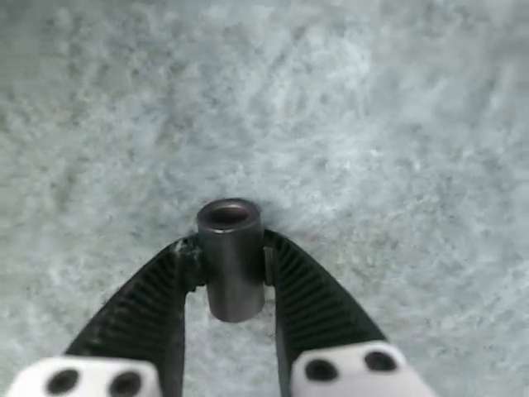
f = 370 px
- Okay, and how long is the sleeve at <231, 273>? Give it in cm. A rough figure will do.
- 4 centimeters.
